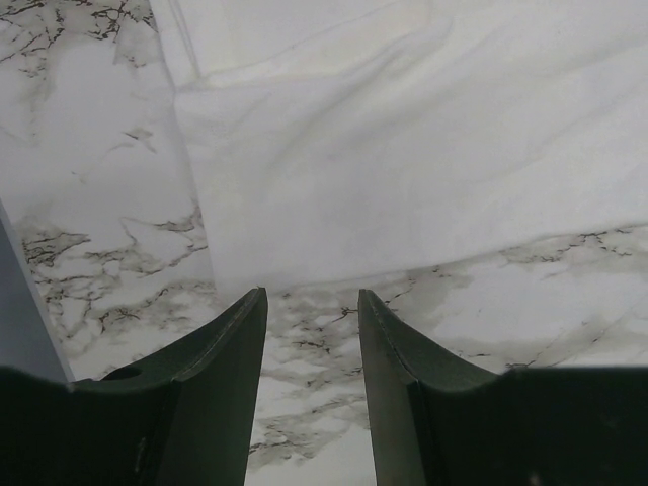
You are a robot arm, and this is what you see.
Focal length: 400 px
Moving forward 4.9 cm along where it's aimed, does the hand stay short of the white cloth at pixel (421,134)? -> yep
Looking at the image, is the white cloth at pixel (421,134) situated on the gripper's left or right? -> right
